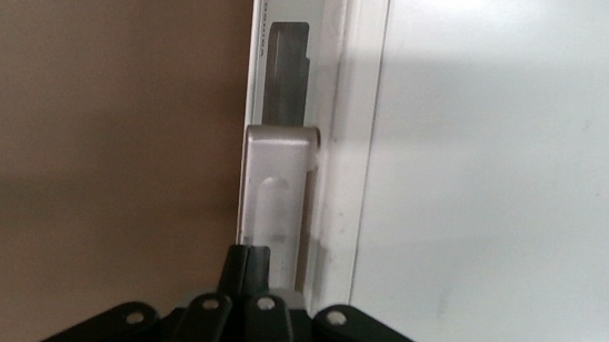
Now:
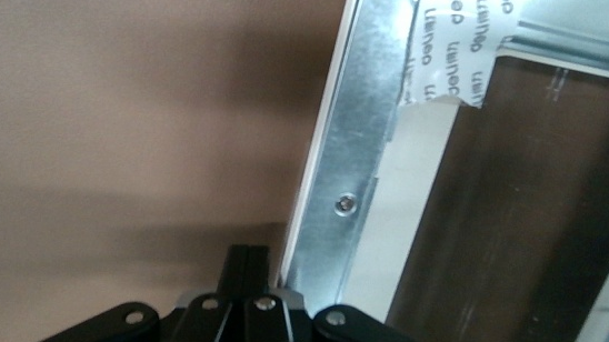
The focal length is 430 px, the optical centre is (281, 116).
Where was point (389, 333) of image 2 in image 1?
on the gripper
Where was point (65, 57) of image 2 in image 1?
out of view
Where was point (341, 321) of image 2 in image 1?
on the gripper
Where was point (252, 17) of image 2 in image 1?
out of view
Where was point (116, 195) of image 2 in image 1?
out of view
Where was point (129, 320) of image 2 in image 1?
on the gripper
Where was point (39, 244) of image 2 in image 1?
out of view
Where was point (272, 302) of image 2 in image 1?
on the gripper
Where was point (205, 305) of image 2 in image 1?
on the gripper
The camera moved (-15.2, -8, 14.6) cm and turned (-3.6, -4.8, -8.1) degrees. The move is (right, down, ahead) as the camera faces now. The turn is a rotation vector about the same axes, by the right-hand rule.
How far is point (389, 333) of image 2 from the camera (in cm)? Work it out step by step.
Same point in image 1: it moves with the camera, so can't triangulate
Depth: about 9.6 cm
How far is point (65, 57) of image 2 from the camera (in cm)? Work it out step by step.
Same point in image 1: out of view, so can't triangulate
Depth: about 14.9 cm
